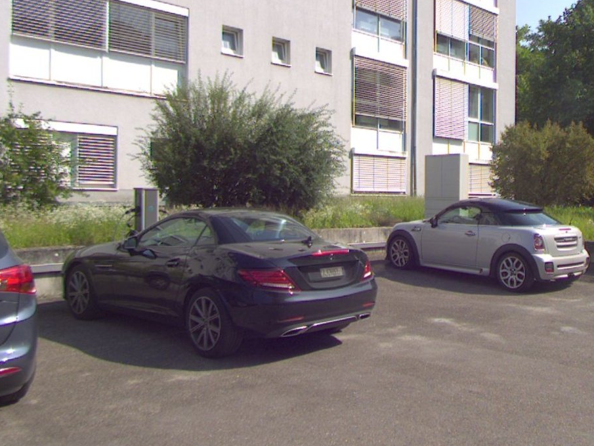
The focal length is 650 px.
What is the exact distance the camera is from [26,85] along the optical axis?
1445 centimetres

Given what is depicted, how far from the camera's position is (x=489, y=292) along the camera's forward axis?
31.1ft

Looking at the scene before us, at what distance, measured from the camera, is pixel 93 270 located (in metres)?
7.57

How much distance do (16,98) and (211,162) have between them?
194 inches

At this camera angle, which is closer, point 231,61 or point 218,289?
point 218,289

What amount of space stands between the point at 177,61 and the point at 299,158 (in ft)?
19.0

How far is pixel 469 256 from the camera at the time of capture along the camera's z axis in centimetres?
1055

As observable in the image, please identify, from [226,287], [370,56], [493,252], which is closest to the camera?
[226,287]

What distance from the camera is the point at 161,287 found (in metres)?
6.65

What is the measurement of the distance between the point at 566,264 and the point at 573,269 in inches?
12.2

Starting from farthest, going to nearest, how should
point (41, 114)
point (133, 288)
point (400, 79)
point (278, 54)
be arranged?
point (400, 79) → point (278, 54) → point (41, 114) → point (133, 288)

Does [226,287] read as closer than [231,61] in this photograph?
Yes

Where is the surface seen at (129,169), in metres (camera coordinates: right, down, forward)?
(-3.92, -1.25, 16.00)

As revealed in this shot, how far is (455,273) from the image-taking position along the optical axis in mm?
11270

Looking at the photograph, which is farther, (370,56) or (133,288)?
(370,56)

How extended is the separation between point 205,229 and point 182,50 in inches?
457

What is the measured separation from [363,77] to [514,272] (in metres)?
15.8

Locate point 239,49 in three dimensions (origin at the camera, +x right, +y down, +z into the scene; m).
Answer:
(-1.56, -4.60, 18.08)

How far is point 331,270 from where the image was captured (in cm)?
627

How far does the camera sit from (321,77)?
65.3ft

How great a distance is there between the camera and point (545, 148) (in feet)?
67.2

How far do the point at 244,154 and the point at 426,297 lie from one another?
4847 mm

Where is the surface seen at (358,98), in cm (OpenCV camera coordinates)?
(203, -391, 2110)
